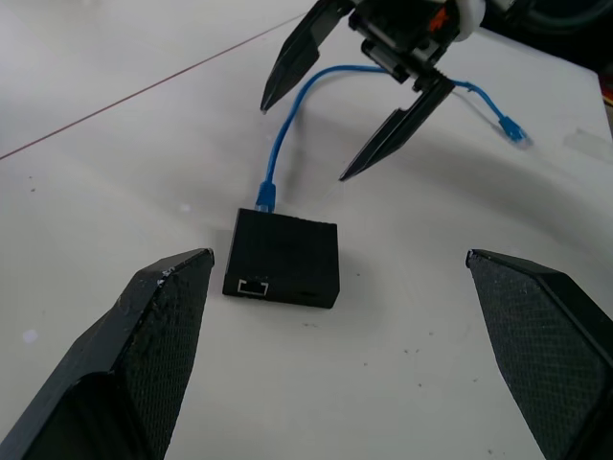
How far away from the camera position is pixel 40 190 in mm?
194

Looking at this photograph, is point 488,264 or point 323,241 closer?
point 488,264

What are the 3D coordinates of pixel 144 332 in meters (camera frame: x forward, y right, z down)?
(0.064, -0.028, 0.017)

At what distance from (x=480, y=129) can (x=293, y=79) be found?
20.2 cm

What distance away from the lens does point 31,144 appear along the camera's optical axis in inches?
8.43

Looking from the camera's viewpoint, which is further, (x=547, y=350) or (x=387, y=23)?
(x=387, y=23)

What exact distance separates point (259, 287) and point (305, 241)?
0.03 m

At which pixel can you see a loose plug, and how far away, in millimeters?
(509,126), 340 millimeters

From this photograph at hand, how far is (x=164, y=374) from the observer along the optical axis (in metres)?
0.07

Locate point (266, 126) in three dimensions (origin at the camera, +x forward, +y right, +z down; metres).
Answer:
(0.274, -0.029, -0.077)

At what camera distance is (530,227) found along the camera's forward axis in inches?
10.34

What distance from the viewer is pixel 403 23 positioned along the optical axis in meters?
0.18

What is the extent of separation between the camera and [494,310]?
0.09 meters

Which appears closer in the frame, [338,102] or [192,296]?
[192,296]

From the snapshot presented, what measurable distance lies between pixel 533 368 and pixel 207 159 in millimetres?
208

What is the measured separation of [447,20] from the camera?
185 mm

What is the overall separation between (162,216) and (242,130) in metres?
0.10

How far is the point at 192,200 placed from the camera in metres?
0.21
